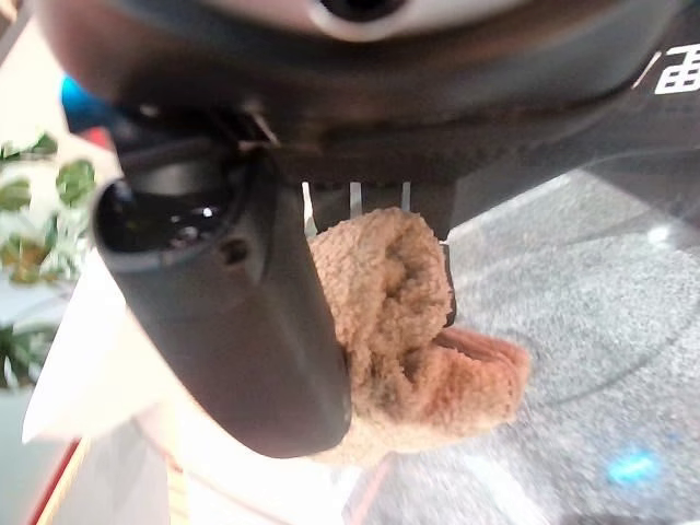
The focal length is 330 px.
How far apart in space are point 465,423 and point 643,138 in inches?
6.77

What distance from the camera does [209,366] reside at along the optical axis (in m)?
0.062

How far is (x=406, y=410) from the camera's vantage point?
77 millimetres

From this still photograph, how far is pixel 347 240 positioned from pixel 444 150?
0.108 ft

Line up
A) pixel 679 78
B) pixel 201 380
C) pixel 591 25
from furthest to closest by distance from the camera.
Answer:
pixel 679 78, pixel 201 380, pixel 591 25

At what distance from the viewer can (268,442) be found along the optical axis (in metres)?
0.076

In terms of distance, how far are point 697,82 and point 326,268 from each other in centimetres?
17.0

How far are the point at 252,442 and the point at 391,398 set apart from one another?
3.3 centimetres

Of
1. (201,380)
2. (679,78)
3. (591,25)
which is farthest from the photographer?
(679,78)

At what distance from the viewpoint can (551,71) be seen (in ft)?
0.156

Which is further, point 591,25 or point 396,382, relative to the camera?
point 396,382

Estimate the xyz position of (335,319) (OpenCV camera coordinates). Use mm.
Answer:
(-4, 11, 77)

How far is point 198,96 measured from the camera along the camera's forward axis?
0.154ft

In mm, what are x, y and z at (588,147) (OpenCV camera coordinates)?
(128, -69, 179)

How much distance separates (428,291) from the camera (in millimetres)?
79

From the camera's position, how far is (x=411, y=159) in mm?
66

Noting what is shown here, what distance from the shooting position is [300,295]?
0.063 meters

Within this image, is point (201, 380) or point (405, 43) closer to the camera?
point (405, 43)

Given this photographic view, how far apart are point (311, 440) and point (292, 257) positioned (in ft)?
0.146

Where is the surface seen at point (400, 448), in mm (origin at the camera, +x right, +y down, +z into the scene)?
(13, 45, 86)

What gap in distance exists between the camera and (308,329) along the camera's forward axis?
0.216 feet
